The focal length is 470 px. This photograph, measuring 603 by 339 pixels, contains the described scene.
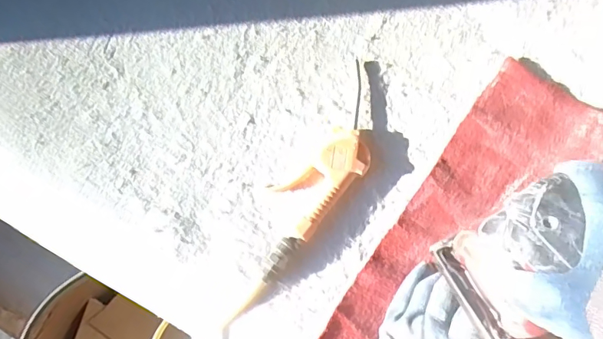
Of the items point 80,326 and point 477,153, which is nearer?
point 477,153

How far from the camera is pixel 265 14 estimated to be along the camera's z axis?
0.57 m

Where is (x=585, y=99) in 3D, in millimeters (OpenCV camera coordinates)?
(318, -79, 527)

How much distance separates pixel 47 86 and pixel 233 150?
0.23 metres

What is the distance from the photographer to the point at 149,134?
53.4cm

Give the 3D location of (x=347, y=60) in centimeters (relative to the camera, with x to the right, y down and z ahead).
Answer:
(5.5, -12.9, 55.4)

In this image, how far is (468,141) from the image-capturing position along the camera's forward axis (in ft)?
1.69

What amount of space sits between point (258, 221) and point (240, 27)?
0.24m

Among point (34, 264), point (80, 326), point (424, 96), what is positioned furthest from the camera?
point (34, 264)

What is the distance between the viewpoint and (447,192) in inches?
19.62

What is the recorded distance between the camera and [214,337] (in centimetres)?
50.2

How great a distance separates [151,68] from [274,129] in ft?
0.54

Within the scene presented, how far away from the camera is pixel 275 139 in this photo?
53.0 centimetres

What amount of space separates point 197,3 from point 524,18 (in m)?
0.40

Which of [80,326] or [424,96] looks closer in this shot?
[424,96]

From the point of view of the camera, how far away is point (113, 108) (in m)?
0.54

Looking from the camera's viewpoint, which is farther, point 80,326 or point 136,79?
point 80,326

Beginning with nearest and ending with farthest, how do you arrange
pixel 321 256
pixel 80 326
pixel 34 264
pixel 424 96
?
pixel 321 256
pixel 424 96
pixel 80 326
pixel 34 264

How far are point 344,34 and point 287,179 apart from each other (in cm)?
19.3

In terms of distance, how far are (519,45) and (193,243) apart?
0.44m

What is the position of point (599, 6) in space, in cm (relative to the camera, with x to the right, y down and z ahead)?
(35.3, -19.3, 55.6)

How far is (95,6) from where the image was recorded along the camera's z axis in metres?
0.59

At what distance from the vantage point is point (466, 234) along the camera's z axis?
37.1 centimetres
